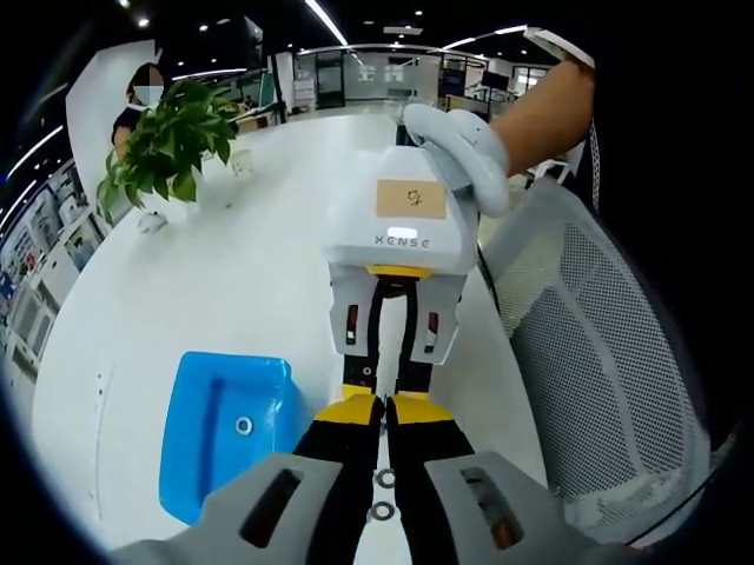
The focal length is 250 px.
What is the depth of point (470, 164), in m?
0.087
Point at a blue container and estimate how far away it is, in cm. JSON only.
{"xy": [237, 411], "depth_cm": 19.3}
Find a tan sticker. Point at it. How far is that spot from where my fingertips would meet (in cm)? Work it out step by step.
Where the fingertips would meet: at (389, 400), depth: about 11.6 cm
Tan sticker: at (402, 199), depth: about 8.7 cm
Forward = object depth - fingertip depth = 8.7 - 11.6 = -2.9 cm
Right of the fingertips: about 0.4 cm
Down from the fingertips: about -8.9 cm
Straight-line distance = sqrt(forward^2 + right^2 + down^2) = sqrt((-2.9)^2 + 0.4^2 + (-8.9)^2) = 9.4 cm
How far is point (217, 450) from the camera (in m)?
0.160
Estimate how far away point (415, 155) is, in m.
0.090
